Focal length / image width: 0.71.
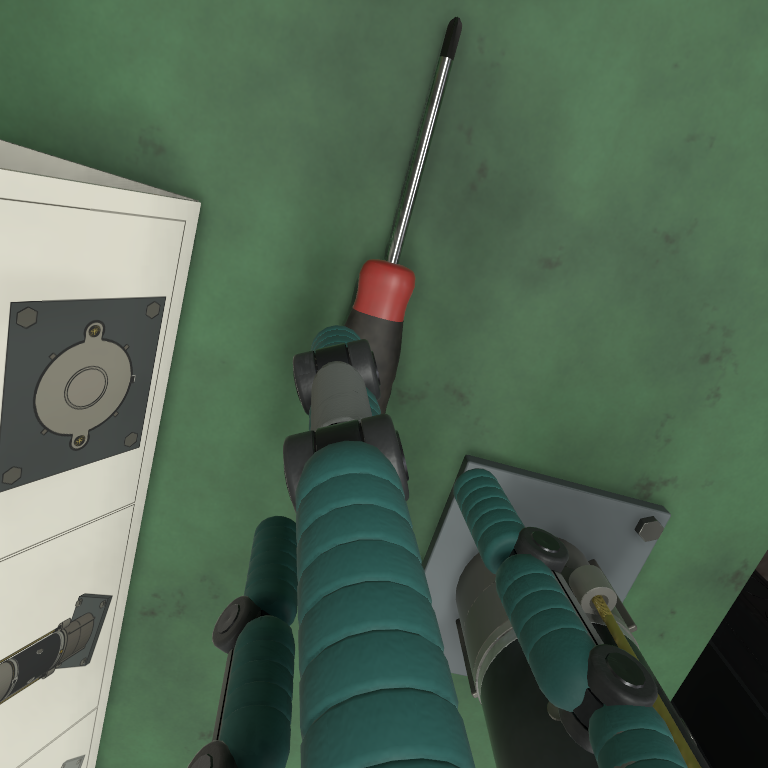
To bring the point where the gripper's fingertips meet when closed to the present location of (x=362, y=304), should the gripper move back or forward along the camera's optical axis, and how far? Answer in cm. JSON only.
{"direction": "forward", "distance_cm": 7.8}

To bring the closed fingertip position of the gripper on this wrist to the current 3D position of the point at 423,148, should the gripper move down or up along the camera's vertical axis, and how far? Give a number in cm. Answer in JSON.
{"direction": "up", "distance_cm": 13.2}

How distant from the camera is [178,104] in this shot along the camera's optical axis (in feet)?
0.786

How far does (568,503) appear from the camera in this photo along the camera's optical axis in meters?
0.307

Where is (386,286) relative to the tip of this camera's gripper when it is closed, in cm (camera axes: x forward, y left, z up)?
(7.3, -0.6, 7.4)

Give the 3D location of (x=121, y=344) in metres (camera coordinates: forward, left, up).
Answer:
(0.242, 0.115, 0.017)

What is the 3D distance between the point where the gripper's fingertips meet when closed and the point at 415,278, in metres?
0.118

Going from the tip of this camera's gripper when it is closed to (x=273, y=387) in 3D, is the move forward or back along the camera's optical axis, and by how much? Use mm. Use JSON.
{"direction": "forward", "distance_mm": 113}

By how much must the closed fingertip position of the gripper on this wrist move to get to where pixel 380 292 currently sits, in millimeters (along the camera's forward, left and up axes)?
(74, -3, 72)

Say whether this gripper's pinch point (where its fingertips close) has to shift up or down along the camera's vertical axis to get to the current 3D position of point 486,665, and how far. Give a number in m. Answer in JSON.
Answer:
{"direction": "down", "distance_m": 0.102}

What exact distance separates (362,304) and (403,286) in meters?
0.020

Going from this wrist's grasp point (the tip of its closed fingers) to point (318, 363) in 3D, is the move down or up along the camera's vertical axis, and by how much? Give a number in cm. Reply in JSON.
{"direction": "up", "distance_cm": 3.5}

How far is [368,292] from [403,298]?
0.016m

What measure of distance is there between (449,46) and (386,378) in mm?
143

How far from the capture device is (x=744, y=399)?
0.300m

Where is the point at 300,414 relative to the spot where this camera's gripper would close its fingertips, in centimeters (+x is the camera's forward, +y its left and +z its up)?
(11.9, 3.9, 1.4)

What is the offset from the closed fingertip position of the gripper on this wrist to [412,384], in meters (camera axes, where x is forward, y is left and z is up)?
(0.116, -0.020, 0.030)

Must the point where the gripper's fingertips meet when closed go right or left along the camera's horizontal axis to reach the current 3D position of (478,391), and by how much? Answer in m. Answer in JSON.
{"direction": "right", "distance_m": 0.055}

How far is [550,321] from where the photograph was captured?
11.04 inches

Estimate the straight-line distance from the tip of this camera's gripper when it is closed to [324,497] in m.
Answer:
0.102
